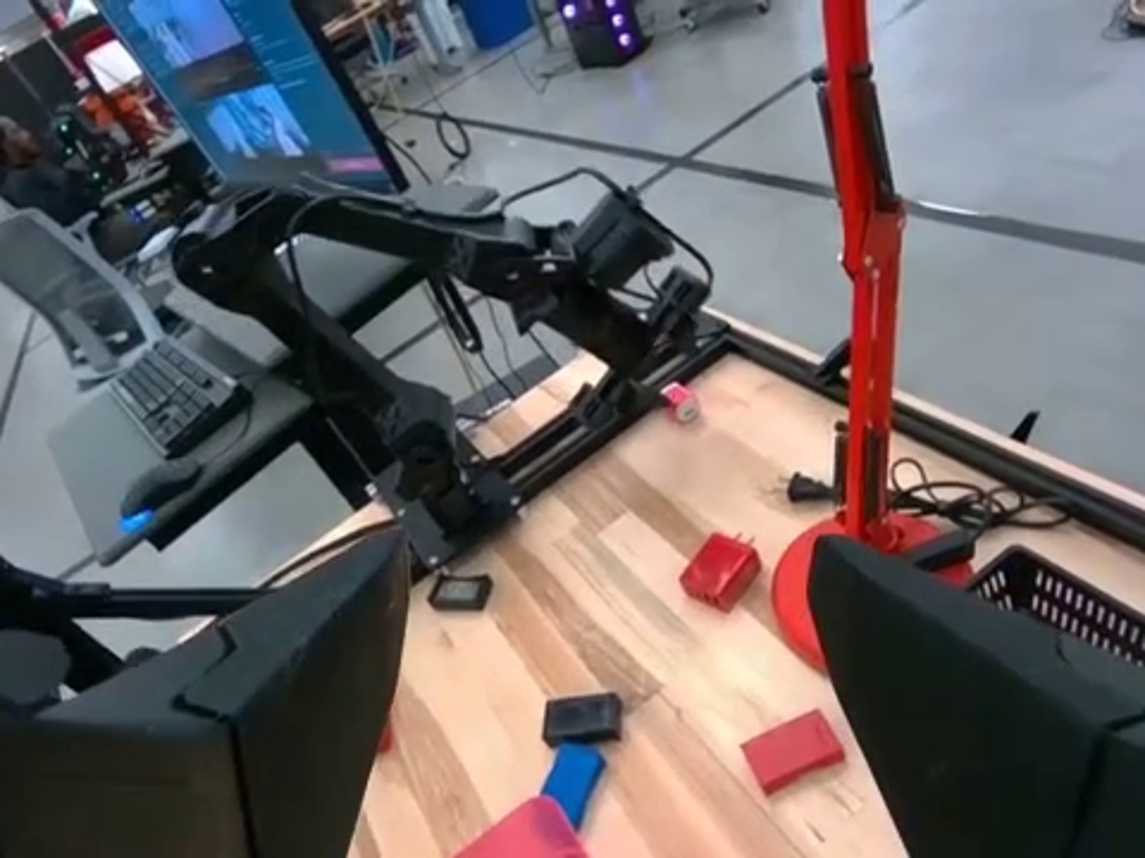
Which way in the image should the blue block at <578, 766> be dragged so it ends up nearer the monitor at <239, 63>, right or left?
left

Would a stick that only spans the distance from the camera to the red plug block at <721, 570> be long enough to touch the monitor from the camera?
no

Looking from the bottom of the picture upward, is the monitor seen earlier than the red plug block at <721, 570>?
no

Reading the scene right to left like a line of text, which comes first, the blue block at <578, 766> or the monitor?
the blue block

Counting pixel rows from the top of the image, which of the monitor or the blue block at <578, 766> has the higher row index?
the blue block

